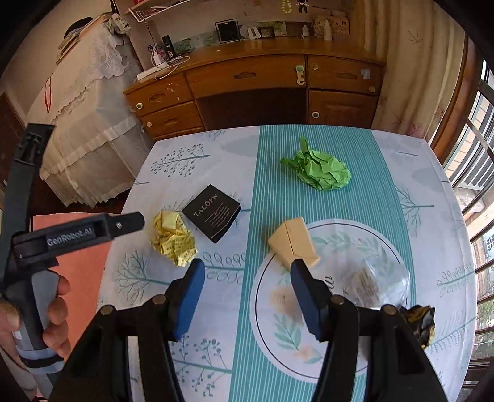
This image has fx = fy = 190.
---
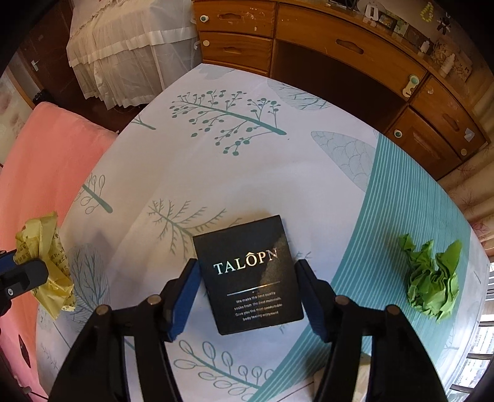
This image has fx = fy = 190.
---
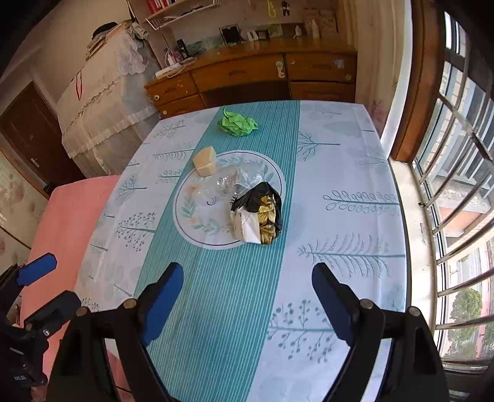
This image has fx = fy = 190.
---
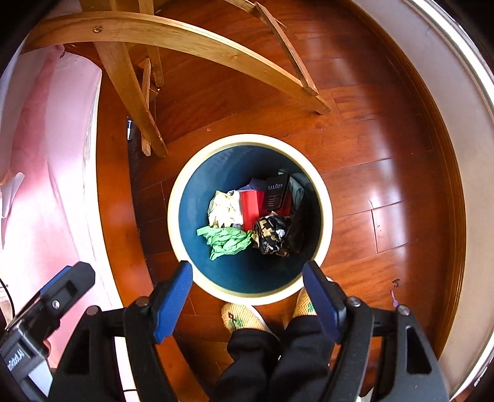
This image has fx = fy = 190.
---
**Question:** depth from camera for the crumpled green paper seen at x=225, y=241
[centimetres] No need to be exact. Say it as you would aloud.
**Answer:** thirty-five centimetres

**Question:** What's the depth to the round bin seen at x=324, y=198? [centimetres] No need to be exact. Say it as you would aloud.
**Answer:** twenty-two centimetres

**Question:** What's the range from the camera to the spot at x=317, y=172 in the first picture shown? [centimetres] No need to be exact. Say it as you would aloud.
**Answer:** twenty-two centimetres

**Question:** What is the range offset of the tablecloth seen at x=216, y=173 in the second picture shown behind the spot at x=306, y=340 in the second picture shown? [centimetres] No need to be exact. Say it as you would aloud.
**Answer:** four centimetres

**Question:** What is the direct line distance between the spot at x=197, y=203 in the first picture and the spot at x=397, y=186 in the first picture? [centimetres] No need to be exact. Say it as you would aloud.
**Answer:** thirty-two centimetres

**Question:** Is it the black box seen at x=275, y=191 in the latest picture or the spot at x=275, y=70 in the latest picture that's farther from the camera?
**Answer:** the black box seen at x=275, y=191 in the latest picture

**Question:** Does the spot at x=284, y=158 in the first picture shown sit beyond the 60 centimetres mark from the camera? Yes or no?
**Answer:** no

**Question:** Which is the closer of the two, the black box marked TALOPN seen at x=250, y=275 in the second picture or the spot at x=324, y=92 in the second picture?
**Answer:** the black box marked TALOPN seen at x=250, y=275 in the second picture

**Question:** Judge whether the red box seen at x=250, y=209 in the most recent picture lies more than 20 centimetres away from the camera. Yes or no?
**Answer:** yes

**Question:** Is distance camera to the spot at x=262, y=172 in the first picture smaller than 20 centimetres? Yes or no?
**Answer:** no

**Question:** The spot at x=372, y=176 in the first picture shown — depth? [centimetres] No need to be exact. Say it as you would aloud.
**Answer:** twenty-five centimetres

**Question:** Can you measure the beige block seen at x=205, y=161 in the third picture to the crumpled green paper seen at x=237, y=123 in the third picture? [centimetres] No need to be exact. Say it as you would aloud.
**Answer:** eleven centimetres

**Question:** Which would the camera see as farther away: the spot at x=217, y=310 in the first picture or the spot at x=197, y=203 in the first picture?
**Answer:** the spot at x=197, y=203 in the first picture

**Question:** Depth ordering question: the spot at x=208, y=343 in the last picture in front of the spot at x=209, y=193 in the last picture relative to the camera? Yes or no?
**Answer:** no

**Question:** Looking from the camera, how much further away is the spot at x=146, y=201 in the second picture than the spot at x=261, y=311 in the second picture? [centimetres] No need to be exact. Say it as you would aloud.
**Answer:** three centimetres

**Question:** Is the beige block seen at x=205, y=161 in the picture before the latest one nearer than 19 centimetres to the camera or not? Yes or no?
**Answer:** no

